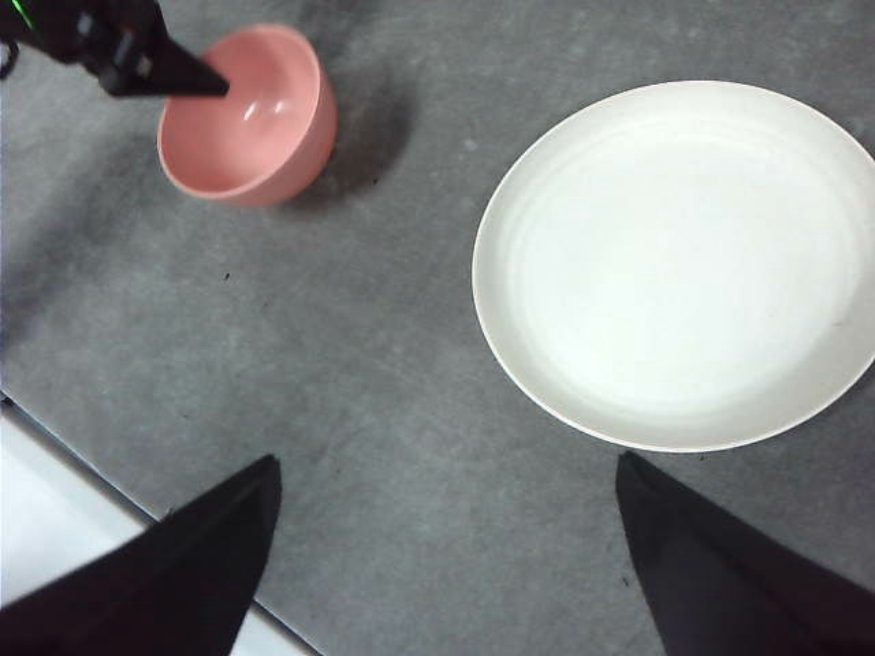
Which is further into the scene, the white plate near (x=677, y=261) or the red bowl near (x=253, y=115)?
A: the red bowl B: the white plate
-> A
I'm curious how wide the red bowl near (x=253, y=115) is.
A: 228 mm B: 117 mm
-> B
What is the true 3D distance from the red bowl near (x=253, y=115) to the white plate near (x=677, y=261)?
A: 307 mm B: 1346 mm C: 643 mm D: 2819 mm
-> A
